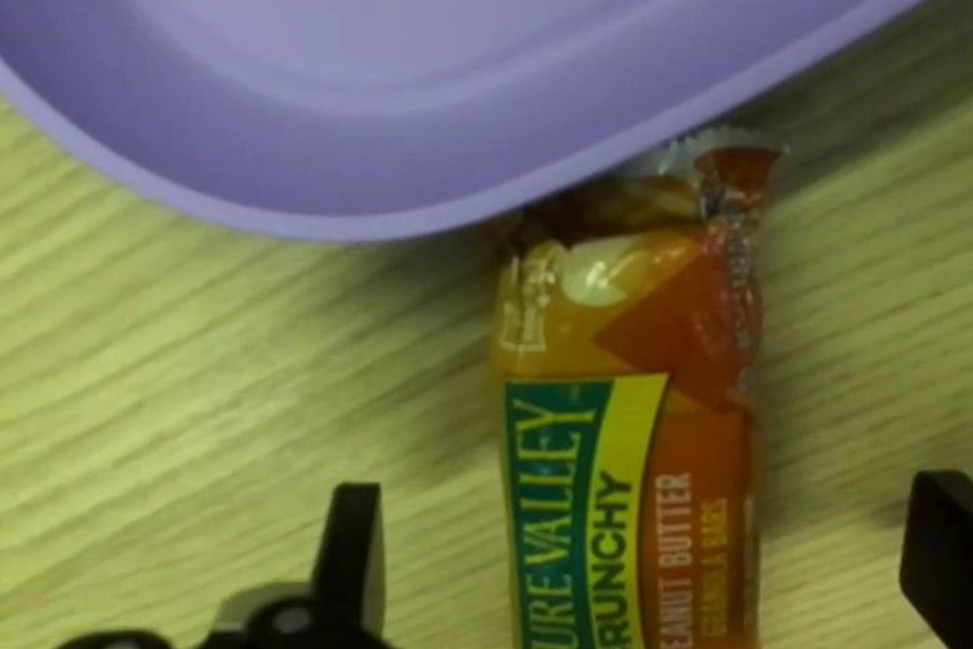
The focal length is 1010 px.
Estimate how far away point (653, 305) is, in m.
0.146
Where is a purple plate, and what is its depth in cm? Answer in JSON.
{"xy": [380, 179], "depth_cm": 15.0}
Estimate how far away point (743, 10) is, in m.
0.144
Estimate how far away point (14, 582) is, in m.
0.204
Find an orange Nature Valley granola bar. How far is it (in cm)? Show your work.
Position in the image: (634, 474)
Opposite edges: (502, 434), (756, 443)
Apparent size = √((756 − 502)² + (443 − 434)²) = 254 px
True size ≈ 3.9 cm
Distance = focal length × true size ÷ apparent size = 1010 × 3.9 ÷ 254 = 15.5 cm
